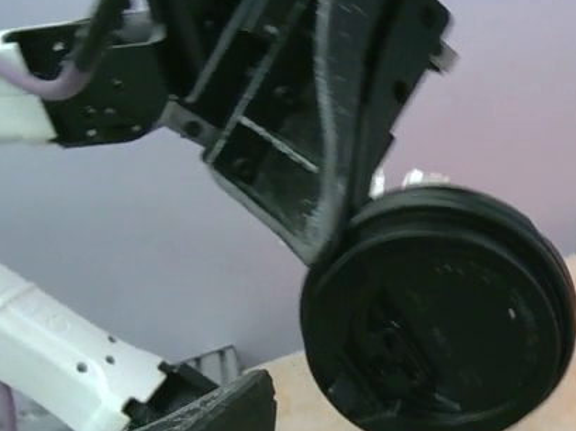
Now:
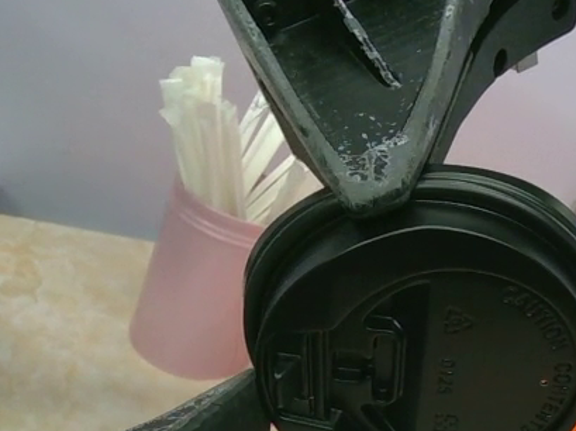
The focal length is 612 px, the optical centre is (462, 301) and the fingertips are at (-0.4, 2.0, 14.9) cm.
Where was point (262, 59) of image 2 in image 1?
[243, 202]
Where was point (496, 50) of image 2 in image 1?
[390, 86]
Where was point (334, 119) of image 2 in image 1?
[291, 213]
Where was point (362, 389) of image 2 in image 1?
[399, 377]
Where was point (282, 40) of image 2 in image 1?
[260, 176]
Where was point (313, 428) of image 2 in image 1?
[384, 419]
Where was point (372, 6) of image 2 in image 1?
[301, 116]
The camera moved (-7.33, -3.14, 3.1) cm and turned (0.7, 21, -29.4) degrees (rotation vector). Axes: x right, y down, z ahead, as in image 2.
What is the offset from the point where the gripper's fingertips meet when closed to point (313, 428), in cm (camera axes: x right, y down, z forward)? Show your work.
In image 1: (384, 419)
Lens distortion: small
With the camera's turn undone = (384, 419) rotated by (-0.7, -21, 29.4) degrees = (82, 320)
Disparity in x = 82 - 313 = -231 px
Pixels from centre = 82 - 462 = -380 px
Depth = (focal length × move right - pixels from centre × move ahead) / disparity = (612 × (-7.33) - (-380) × 3.1) / (-231) = (-4485.96 - (-1178)) / (-231) = -3307.96 / (-231) = 14.3 cm
Right of the camera = (x - centre x) × depth / focal length = (313 - 462) × 14.3 / 612 = -3.5 cm
Down from the camera = (y - centre y) × depth / focal length = (428 - 301) × 14.3 / 612 = 3.0 cm
From the fingertips = (right, down, depth) - fingertips = (-3.5, 3.0, 14.3) - (-0.4, 2.0, 14.9) = (-3.1, 1.0, -0.6) cm
If I closed now, would that point be between the fingertips? maybe
